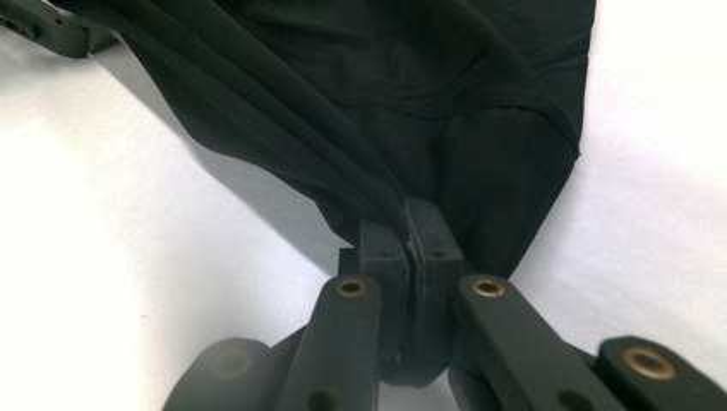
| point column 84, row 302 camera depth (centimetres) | 13 |
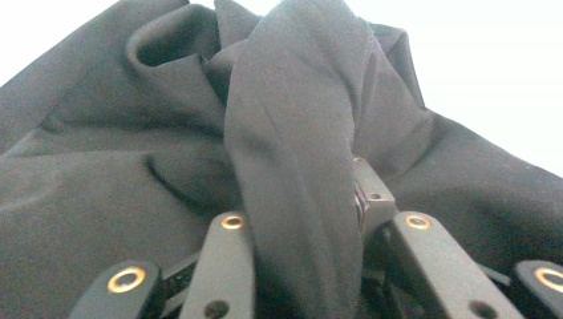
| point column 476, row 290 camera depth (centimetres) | 5 |
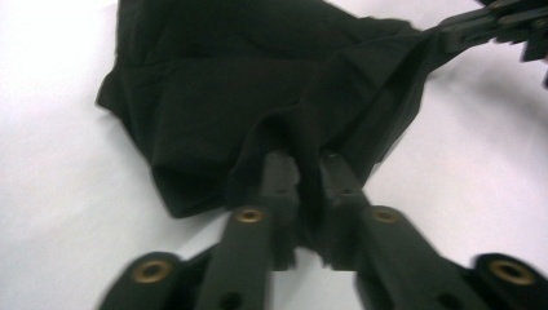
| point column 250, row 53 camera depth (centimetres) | 20 |
